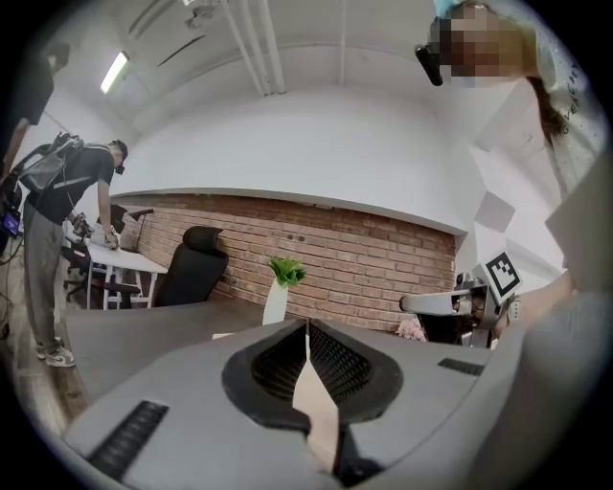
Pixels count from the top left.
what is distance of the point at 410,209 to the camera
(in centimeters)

Maybe 74.6 cm.

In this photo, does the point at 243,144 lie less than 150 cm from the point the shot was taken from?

yep

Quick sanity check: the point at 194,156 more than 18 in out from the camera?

yep

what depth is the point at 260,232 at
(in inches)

It's roughly 37.2 in from the lens.

